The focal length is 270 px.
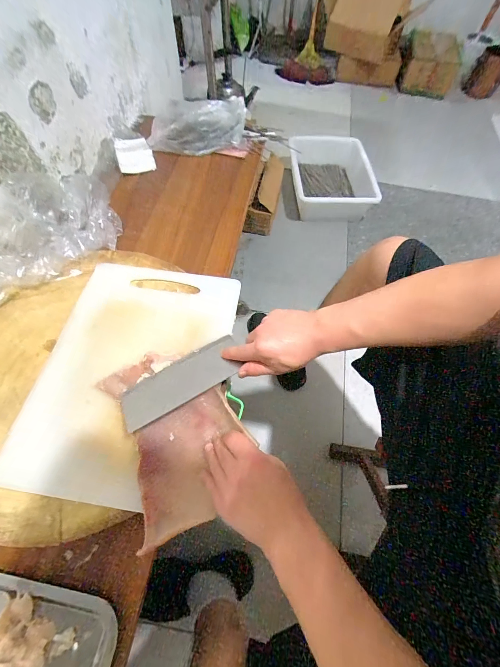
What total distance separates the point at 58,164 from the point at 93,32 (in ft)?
1.072

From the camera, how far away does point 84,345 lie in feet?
1.438

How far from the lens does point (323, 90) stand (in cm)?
158.4

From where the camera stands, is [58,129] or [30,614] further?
[58,129]

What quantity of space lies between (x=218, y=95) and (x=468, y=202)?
3.872ft

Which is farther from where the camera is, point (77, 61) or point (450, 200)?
point (450, 200)

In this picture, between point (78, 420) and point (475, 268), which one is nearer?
point (475, 268)

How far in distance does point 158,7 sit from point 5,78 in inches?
28.04

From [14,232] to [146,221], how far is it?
17.67 inches

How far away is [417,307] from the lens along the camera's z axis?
1.022 ft

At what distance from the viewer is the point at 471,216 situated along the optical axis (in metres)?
1.108

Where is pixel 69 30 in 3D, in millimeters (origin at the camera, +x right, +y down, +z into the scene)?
(-383, -643, 575)

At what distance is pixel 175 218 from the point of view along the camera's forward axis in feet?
3.048

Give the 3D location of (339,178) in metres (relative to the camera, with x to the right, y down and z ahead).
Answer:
(0.385, -0.667, 1.165)

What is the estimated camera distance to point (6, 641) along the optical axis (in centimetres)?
31.9

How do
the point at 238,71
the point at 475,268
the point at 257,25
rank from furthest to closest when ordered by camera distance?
the point at 257,25 > the point at 238,71 > the point at 475,268

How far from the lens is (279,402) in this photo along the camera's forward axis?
2.629 ft

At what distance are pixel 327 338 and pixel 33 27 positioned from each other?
0.771 m

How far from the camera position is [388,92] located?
1.150m

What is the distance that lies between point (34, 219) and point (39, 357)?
27.4 cm

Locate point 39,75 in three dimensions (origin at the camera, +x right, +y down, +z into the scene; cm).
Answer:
(-41.3, -50.6, 53.1)

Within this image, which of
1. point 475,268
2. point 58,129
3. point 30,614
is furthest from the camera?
point 58,129

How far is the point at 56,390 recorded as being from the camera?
1.310 feet
